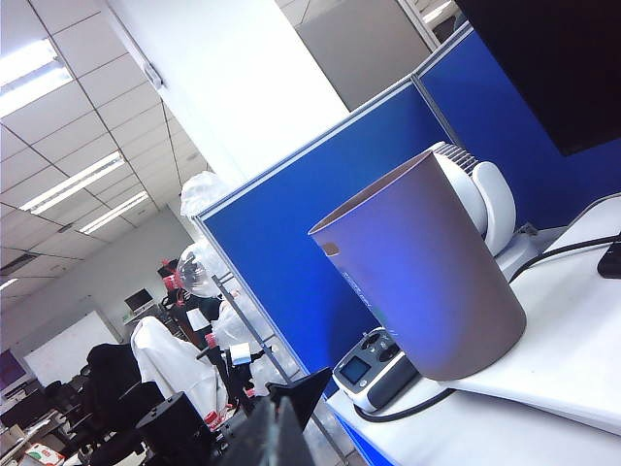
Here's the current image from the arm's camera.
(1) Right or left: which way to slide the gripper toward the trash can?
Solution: right
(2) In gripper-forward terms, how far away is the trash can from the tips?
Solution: 0.371 metres
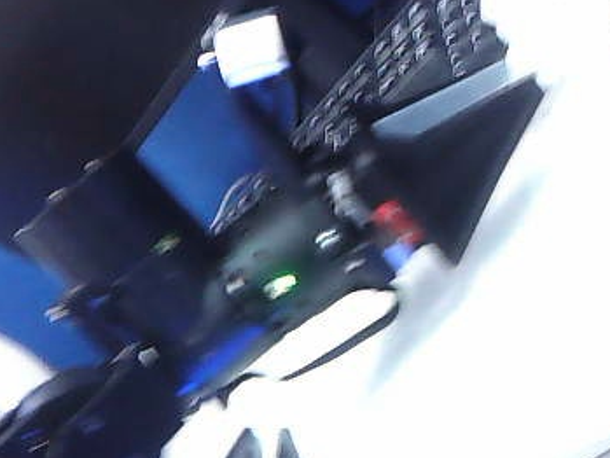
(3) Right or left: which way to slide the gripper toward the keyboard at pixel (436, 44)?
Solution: right
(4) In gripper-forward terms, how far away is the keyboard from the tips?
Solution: 0.395 metres
